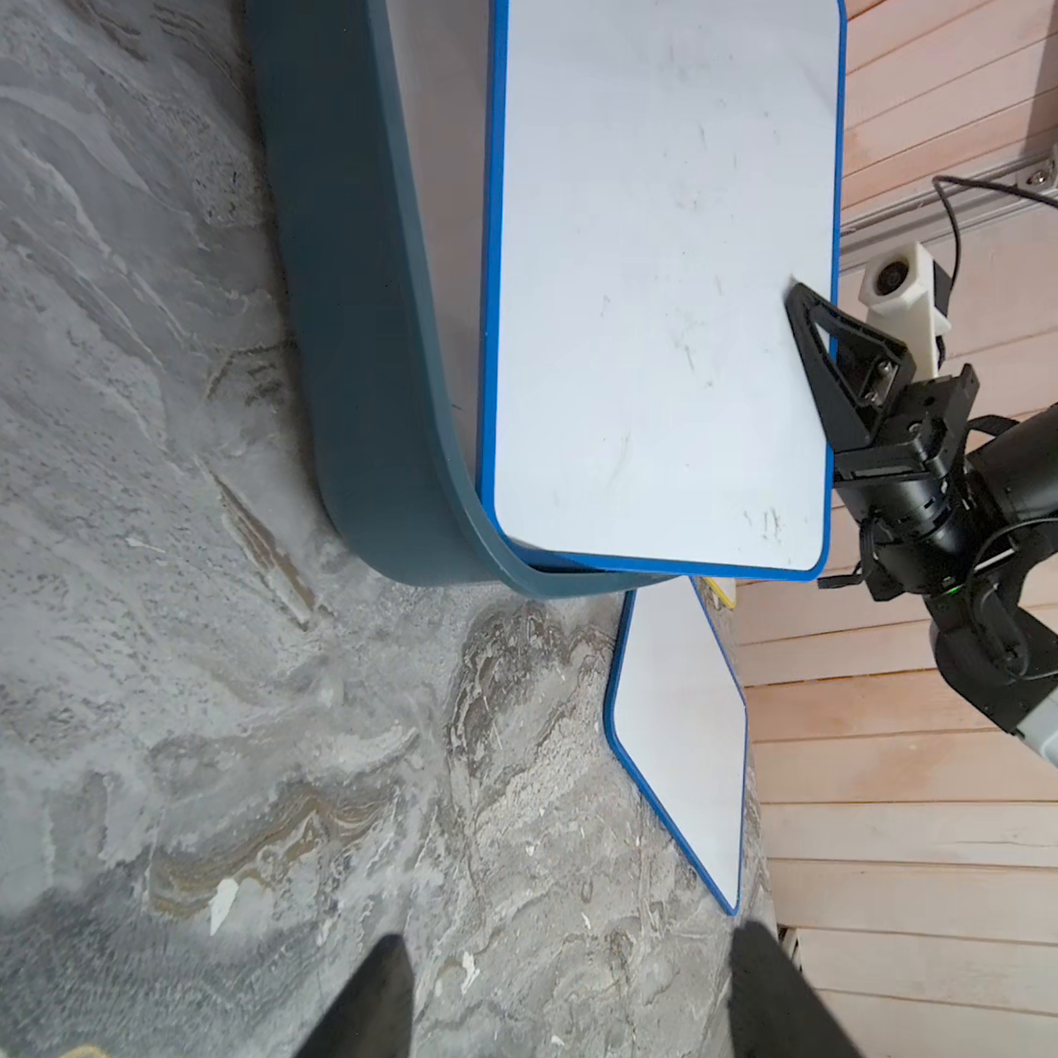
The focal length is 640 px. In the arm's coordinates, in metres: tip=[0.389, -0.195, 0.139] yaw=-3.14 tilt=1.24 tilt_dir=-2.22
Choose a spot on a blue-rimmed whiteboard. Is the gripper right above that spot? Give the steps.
Blue-rimmed whiteboard: at (669, 113)
Where the gripper would land: (114, 920)
Gap right in the picture ~ 0.076 m
Gap up in the picture ~ 0.273 m
Picture right, in the arm's axes = (cos(yaw), sin(yaw)) = (cos(-3.14), sin(-3.14)) = (-1.000, -0.002)
Picture up, in the arm's axes = (-sin(yaw), cos(yaw)) = (0.002, -1.000)
Move = gap right * picture right + gap up * picture up = 0.076 * (-1.000, -0.002) + 0.273 * (0.002, -1.000) = (-0.075, -0.273) m
Goal = tip + move = (0.389, -0.195) + (-0.075, -0.273) = (0.314, -0.468) m
Distance to move = sqrt((-0.075)**2 + (-0.273)**2) = 0.283 m
Lined up (within 0.02 m)? 0.283 >= 0.02, so no
